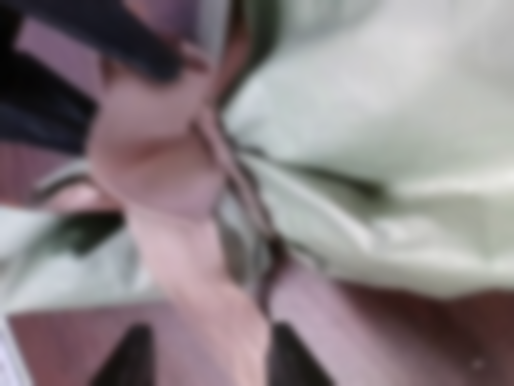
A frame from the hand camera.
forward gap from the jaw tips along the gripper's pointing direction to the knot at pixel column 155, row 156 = 3 cm
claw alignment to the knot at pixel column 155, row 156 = left: 2 cm / up: 4 cm
